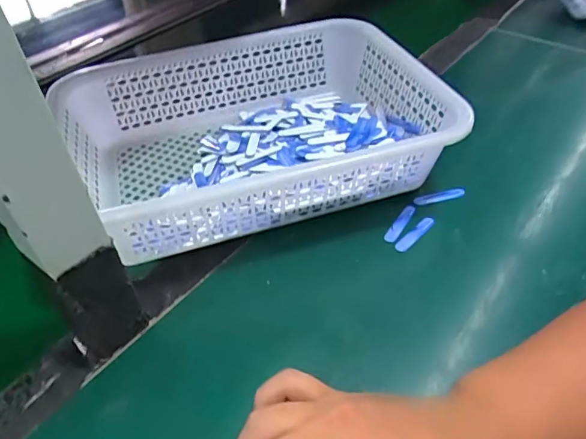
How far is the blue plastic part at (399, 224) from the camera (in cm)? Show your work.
Edges: (413, 205), (387, 242)
Physical span ≈ 4.2 cm
Apparent span = √((413 - 387)² + (242 - 205)²) = 45 px
Focal length ≈ 470 px
Depth = focal length × physical span / apparent span = 470 × 4.2 / 45 = 43.9 cm
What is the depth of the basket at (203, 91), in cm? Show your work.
Edges: (90, 201), (466, 102)
Physical span ≈ 38.7 cm
Apparent span = √((466 - 90)² + (201 - 102)²) = 389 px
Depth = focal length × physical span / apparent span = 470 × 38.7 / 389 = 46.8 cm
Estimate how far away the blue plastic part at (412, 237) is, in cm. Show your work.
Edges: (396, 251), (433, 218)
Physical span ≈ 4.3 cm
Apparent span = √((433 - 396)² + (251 - 218)²) = 50 px
Depth = focal length × physical span / apparent span = 470 × 4.3 / 50 = 40.4 cm
